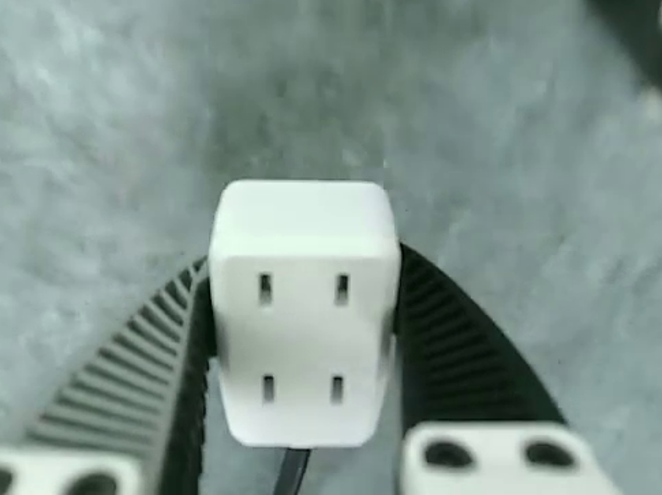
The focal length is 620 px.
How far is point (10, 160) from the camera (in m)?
0.13
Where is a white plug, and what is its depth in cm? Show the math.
Location: (305, 252)
Edges: (215, 313), (392, 315)
Size in pixels = √((392 − 215)² + (315 − 313)²) = 177 px
Physical size ≈ 3.4 cm
Distance from the camera = focal length × physical size / size in pixels = 620 × 3.4 / 177 = 11.9 cm
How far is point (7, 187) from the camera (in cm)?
13.5
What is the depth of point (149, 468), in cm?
7.6
